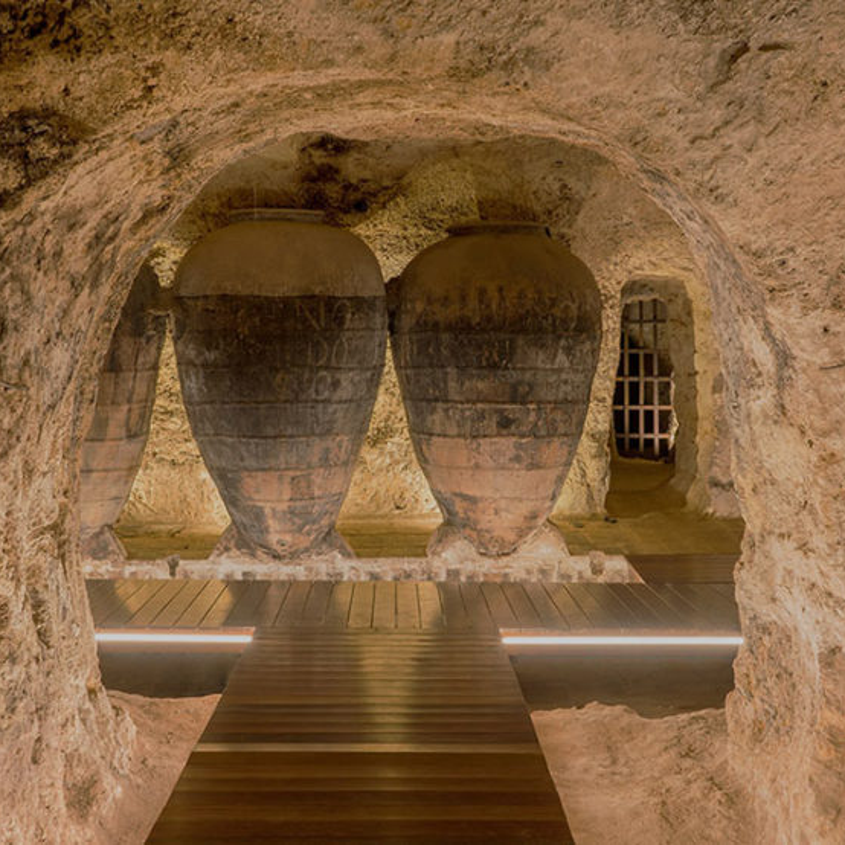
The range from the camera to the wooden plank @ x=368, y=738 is 4.07m.
